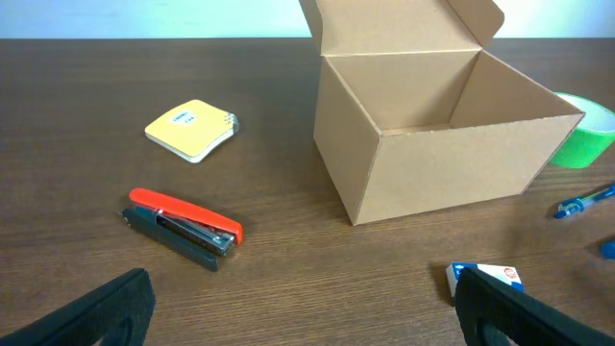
> Tell me how much farther the gripper must advance to line up with the cardboard box @ <426, 150>.
[A] 87 mm [B] 152 mm
B
> Is the tape roll sitting left or right of the fingertips?
[A] left [B] right
B
> Relative to my gripper, is the red stapler on the left or the right?
[A] left [B] right
A
> Along the gripper's pointing direction, would the red stapler lie beyond a 50 mm advance?
[A] No [B] Yes
B
> Measure the sideways offset of the cardboard box @ <426, 150> from the jaws.
[A] left: 91 mm [B] right: 91 mm
B
